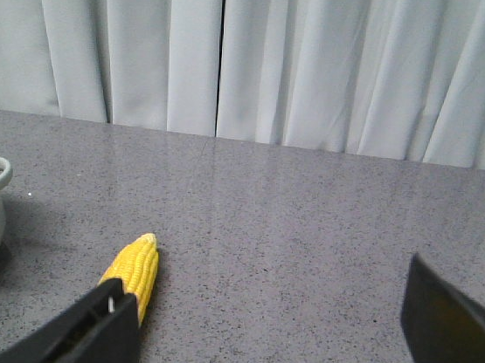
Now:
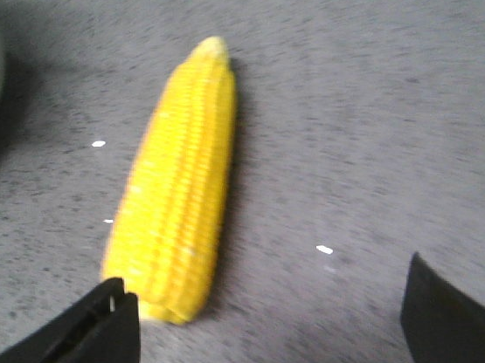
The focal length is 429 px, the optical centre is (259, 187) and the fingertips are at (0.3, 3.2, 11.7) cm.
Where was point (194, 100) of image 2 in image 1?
[135, 262]
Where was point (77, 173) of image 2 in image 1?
[38, 308]
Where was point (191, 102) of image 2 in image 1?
[134, 262]
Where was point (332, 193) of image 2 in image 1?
[210, 326]
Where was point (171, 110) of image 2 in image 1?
[120, 265]
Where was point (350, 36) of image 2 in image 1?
[233, 243]
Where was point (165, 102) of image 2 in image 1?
[116, 262]
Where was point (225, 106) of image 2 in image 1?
[153, 269]
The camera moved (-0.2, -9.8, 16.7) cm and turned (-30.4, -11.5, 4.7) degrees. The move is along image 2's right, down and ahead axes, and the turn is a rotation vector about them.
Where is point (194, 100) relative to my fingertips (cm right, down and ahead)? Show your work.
In image 1: (135, 262)
Lens distortion: small
Without the rotation = (135, 262) rotated by (30.4, 11.5, -4.7) degrees = (220, 34)
Parallax in y = 34 - 100 = -66 px
Pixels from centre = 34 - 187 = -153 px
Depth = (focal length · move down - pixels from centre · move ahead) / parallax = (429 · (-9.8) - (-153) · 16.7) / (-66) = (-4204.2 - (-2555.1)) / (-66) = -1649.1 / (-66) = 25.0 cm
Right of the camera = (x - centre x) · depth / focal length = (194 - 259) · 25.0 / 429 = -3.8 cm
Down from the camera = (y - centre y) · depth / focal length = (100 - 187) · 25.0 / 429 = -5.1 cm
Offset = (right, down, depth) - fingertips = (-3.8, -5.1, 25.0) - (0.3, 3.2, 11.7) = (-4.1, -8.3, 13.3) cm
Would closing now pinch that exact spot? no
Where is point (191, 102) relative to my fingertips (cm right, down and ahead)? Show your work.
In image 1: (134, 262)
Lens distortion: small
Without the rotation = (134, 262) rotated by (30.4, 11.5, -4.7) degrees = (219, 35)
Parallax in y = 35 - 102 = -67 px
Pixels from centre = 35 - 187 = -152 px
Depth = (focal length · move down - pixels from centre · move ahead) / parallax = (429 · (-9.8) - (-152) · 16.7) / (-67) = (-4204.2 - (-2538.4)) / (-67) = -1665.8 / (-67) = 24.9 cm
Right of the camera = (x - centre x) · depth / focal length = (191 - 259) · 24.9 / 429 = -3.9 cm
Down from the camera = (y - centre y) · depth / focal length = (102 - 187) · 24.9 / 429 = -4.9 cm
Offset = (right, down, depth) - fingertips = (-3.9, -4.9, 24.9) - (0.3, 3.2, 11.7) = (-4.2, -8.1, 13.2) cm
Would closing now pinch that exact spot? no
